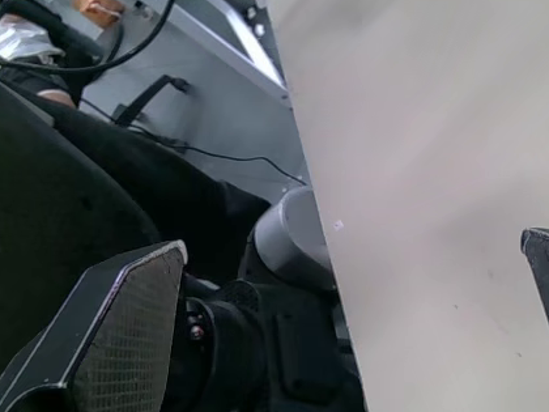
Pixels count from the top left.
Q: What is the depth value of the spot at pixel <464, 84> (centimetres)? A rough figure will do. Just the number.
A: 20
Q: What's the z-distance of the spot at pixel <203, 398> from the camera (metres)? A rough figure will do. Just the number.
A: 0.28
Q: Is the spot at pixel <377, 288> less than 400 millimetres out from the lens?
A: yes
